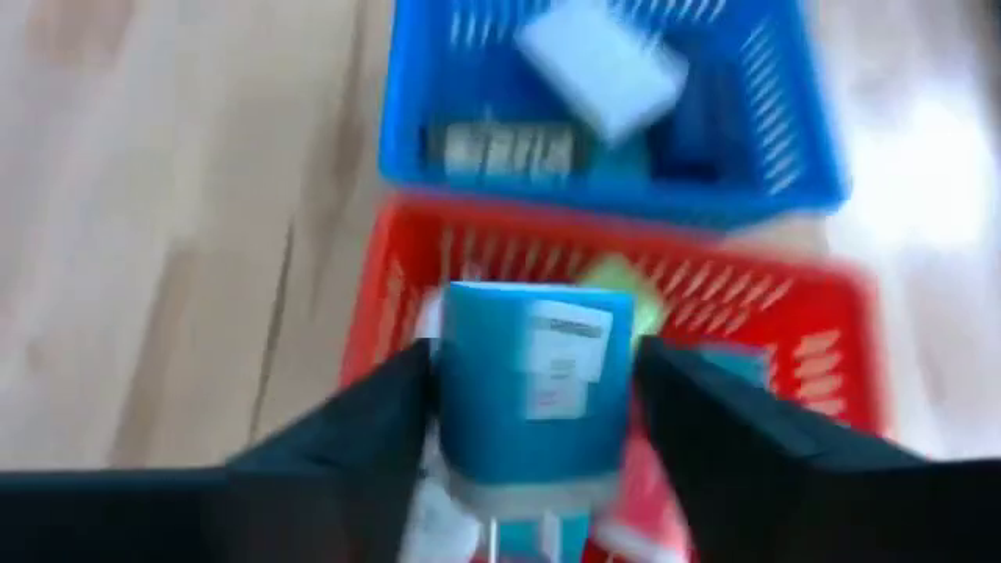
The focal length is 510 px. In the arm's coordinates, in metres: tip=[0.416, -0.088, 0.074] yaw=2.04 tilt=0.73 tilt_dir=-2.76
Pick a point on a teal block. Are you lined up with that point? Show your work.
Teal block: at (535, 371)
Spot straight below the gripper: (546, 364)
Offset right in the image ≈ -0.006 m
Offset up in the image ≈ -0.006 m
Image right, in the arm's axes = (cos(yaw), sin(yaw)) = (cos(2.04), sin(2.04)) = (-0.452, 0.892)
Image up, in the arm's axes = (-sin(yaw), cos(yaw)) = (-0.892, -0.452)
Move = offset right × image right + offset up × image up = -0.006 × (-0.452, 0.892) + (-0.006) × (-0.892, -0.452) = (0.008, -0.003) m
Target = tip + move = (0.416, -0.088) + (0.008, -0.003) = (0.424, -0.091) m
Distance to move = √(0.008² + (-0.003)²) = 0.009 m
Lined up (within 0.02 m)? 0.009 < 0.02, so yes
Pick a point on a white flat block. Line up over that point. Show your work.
White flat block: at (602, 64)
Spot straight below the gripper: (546, 364)
Offset right in the image ≈ 0.030 m
Offset up in the image ≈ 0.118 m
Image right, in the arm's axes = (cos(yaw), sin(yaw)) = (cos(2.04), sin(2.04)) = (-0.452, 0.892)
Image up, in the arm's axes = (-sin(yaw), cos(yaw)) = (-0.892, -0.452)
Move = offset right × image right + offset up × image up = 0.030 × (-0.452, 0.892) + 0.118 × (-0.892, -0.452) = (-0.119, -0.027) m
Target = tip + move = (0.416, -0.088) + (-0.119, -0.027) = (0.297, -0.115) m
Distance to move = √((-0.119)² + (-0.027)²) = 0.122 m
Lined up before moving (within 0.02 m)? 0.122 ≥ 0.02, so no
